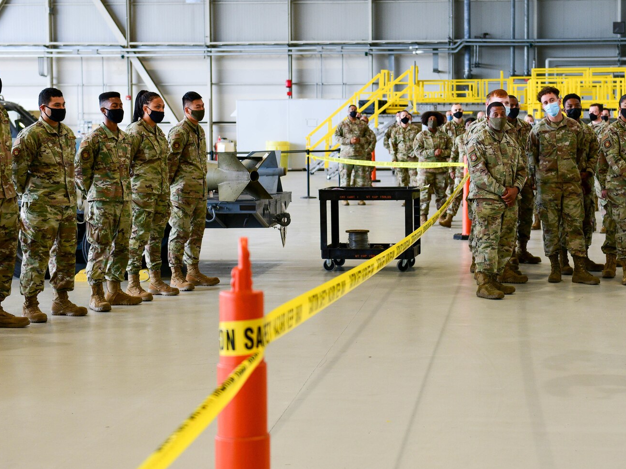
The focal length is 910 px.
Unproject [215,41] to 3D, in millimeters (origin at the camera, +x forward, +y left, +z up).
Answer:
(29856, 3181, 6321)

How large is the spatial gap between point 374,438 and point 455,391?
0.91 meters

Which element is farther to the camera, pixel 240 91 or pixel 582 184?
pixel 240 91

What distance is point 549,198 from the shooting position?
8.46 m

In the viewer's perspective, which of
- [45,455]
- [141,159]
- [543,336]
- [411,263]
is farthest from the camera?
[411,263]

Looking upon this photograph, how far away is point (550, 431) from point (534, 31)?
26293 mm

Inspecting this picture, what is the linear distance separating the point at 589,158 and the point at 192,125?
12.4 feet

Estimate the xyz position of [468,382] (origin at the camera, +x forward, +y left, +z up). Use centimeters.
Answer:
(499, -85, -81)

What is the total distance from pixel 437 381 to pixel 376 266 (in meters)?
0.77

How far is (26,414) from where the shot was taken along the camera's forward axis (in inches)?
177

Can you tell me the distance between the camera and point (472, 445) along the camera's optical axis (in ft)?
12.9

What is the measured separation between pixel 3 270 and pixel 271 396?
2.80 m

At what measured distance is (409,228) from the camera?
9.70 meters

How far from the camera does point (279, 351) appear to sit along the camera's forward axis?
19.1 feet

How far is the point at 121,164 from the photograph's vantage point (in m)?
7.29

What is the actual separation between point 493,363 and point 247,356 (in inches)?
132

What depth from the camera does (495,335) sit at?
20.4ft

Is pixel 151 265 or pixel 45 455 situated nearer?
pixel 45 455

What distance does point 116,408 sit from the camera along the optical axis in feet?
15.0

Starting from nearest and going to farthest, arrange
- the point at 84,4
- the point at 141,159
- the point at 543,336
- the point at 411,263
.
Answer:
the point at 543,336 < the point at 141,159 < the point at 411,263 < the point at 84,4

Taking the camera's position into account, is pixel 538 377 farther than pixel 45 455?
Yes

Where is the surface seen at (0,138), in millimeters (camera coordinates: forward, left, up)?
(6380, 2171, 667)

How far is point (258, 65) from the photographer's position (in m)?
30.3
